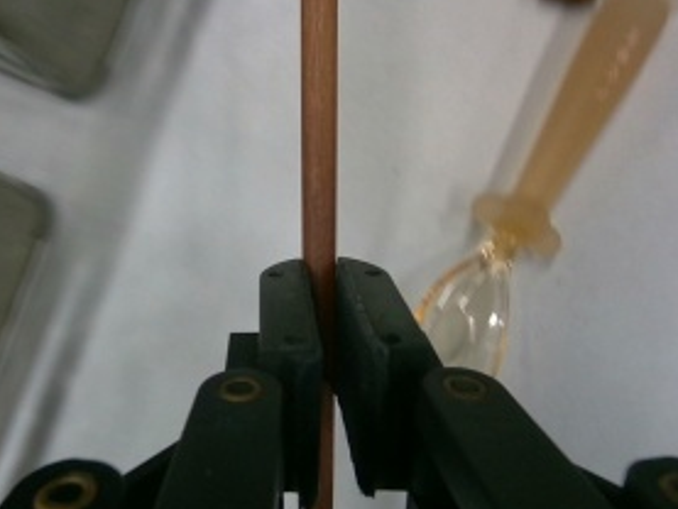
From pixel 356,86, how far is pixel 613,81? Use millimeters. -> 70 millimeters.
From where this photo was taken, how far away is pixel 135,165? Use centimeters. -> 16.1 centimeters.
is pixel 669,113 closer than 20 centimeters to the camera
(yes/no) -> Yes.
